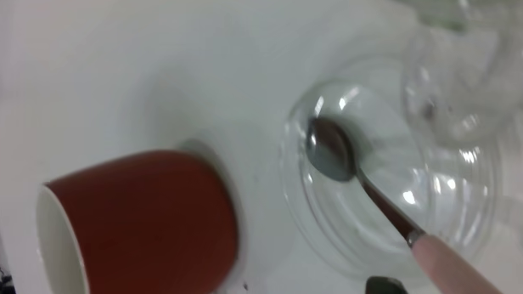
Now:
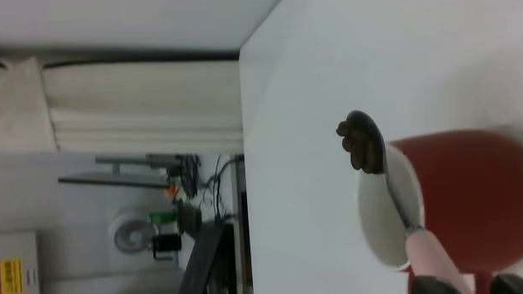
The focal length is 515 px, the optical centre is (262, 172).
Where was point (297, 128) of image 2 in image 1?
[32, 171]
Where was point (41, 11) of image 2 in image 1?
out of view
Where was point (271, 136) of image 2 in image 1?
[12, 184]
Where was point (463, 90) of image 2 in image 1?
[152, 111]
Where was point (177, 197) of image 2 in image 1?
out of view
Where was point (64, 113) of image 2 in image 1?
out of view
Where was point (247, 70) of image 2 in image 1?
out of view
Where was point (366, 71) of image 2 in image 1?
[74, 101]
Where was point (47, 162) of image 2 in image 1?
out of view
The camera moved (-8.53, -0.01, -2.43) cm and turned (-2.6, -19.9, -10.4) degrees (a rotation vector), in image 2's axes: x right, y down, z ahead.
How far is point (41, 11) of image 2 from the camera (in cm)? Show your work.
Same point in image 1: out of view, so can't triangulate
Depth ≈ 70.4 cm
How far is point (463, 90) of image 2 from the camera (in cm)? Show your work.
Same point in image 1: (152, 111)
Lens distortion: small
Corrected for the turn = (152, 111) rotated by (2.6, 19.9, 10.4) degrees = (347, 85)
Shift in x = 347 − 463 = -116 px
Pixels from centre = 347 − 262 = 85 px
Depth = (focal length × move right − pixels from centre × move ahead) ÷ shift = (515 × (-8.53) − 85 × (-2.43)) ÷ (-116) = (-4392.95 − (-206.55)) ÷ (-116) = -4186.4 ÷ (-116) = 36.1 cm
